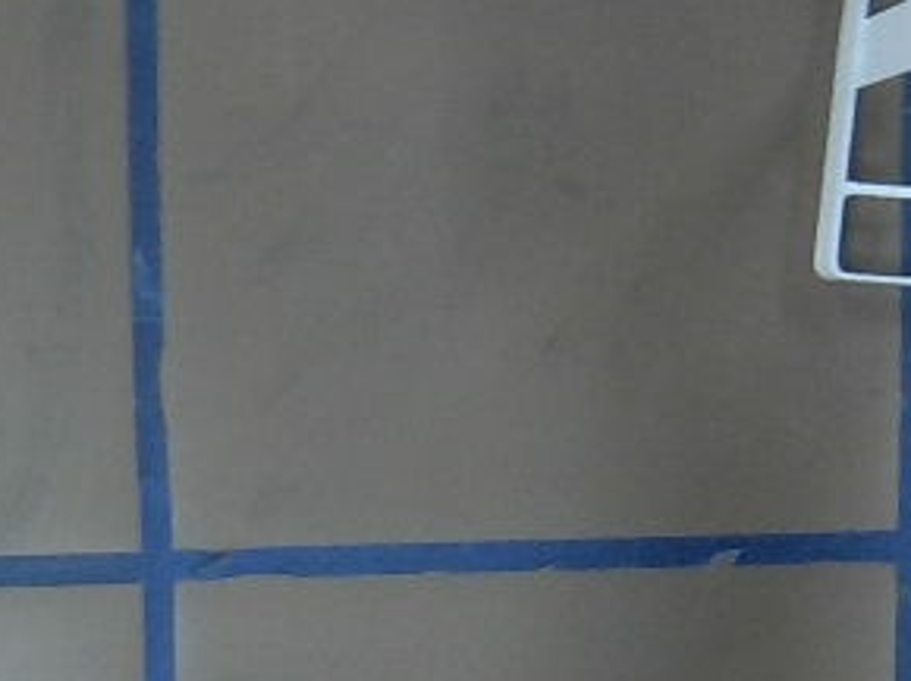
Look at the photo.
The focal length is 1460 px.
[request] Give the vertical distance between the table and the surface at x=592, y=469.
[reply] Its height is 0.0 cm.
